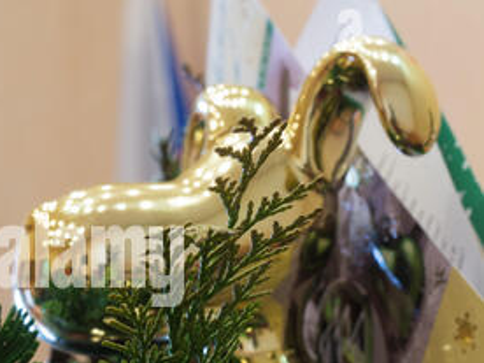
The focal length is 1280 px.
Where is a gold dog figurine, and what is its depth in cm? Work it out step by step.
Pixel: (199, 206)
Endpoints: (97, 353), (384, 41)
Span in the image = √((384 − 97)² + (353 − 41)²) = 424 px
True span ≈ 17.0 cm
Depth = focal length × true span ÷ span in the image = 1280 × 17.0 ÷ 424 = 51.3 cm
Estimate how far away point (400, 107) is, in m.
0.497
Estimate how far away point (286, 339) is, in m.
0.559
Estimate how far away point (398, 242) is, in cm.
59.4
